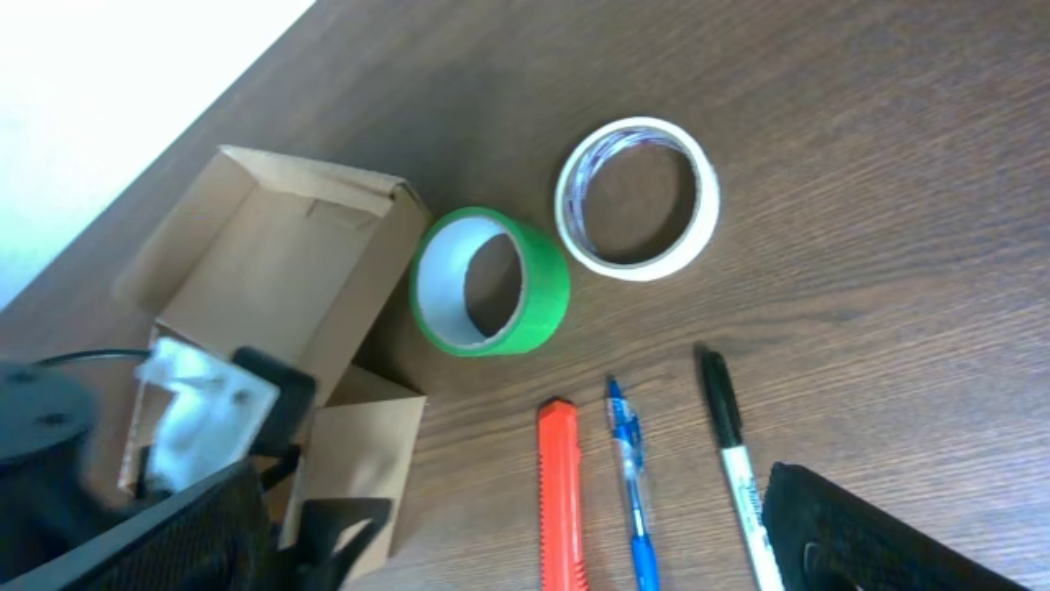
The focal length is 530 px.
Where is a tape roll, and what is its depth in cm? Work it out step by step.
Location: (632, 132)
Edge pixels: (556, 198), (719, 198)
Size in the image = 719 - 556 = 163 px
Real size ≈ 9.2 cm
Distance from the camera = focal length × real size / size in the image = 530 × 9.2 / 163 = 29.9 cm
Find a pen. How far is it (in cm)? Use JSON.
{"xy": [625, 427], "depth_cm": 30.9}
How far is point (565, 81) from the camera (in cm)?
35.4
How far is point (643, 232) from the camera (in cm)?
32.0
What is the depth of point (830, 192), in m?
0.27
